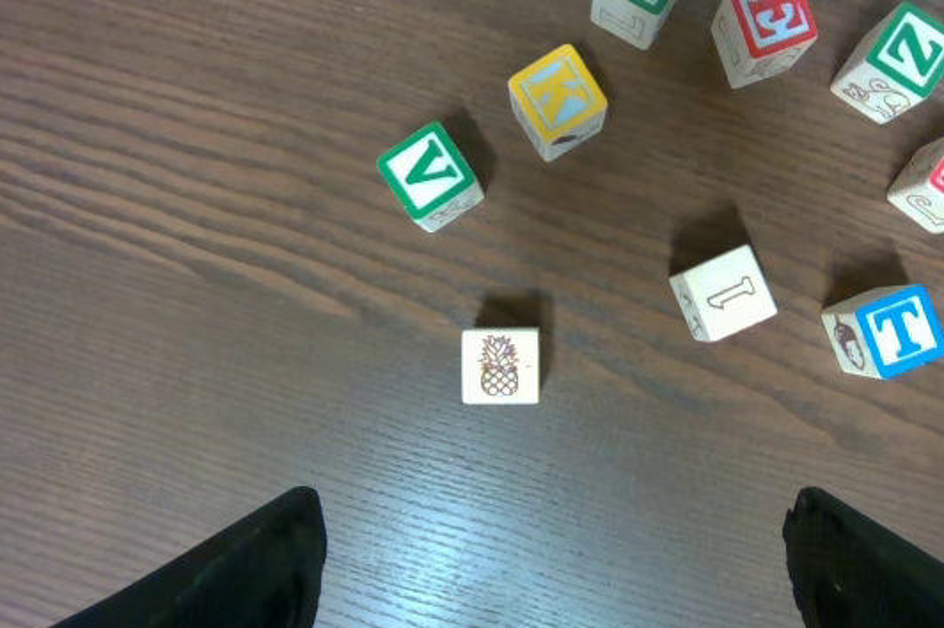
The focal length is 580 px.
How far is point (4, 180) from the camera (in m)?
0.259
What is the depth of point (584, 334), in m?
0.259
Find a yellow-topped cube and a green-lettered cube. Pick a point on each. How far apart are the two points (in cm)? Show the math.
Yellow-topped cube: at (559, 103), depth: about 22.8 cm
Green-lettered cube: at (426, 171), depth: about 22.8 cm
Offset across the image: about 5.9 cm
Depth offset = 22.8 - 22.8 = 0.0 cm
Distance = sqrt(offset across the image^2 + depth offset^2) = sqrt(5.9^2 + 0.0^2) = 5.9 cm
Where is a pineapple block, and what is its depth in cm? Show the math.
Position in the image: (497, 348)
Edges: (462, 366), (538, 366)
Span in the image = 538 - 462 = 76 px
Real span: about 3.0 cm
Distance from the camera = focal length * real span / span in the image = 580 * 3.0 / 76 = 22.9 cm
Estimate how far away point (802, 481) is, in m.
0.259
